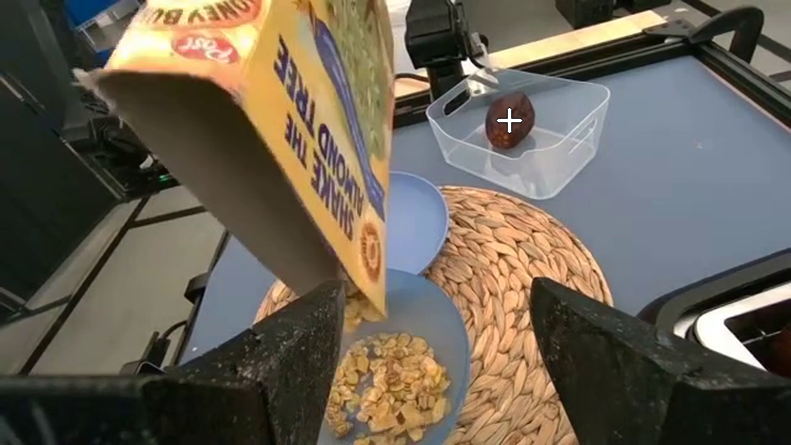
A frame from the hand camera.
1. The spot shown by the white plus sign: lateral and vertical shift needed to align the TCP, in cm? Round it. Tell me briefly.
About 13 cm to the right and 0 cm up.
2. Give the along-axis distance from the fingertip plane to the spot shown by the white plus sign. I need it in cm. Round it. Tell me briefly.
The spot shown by the white plus sign is 43 cm ahead.
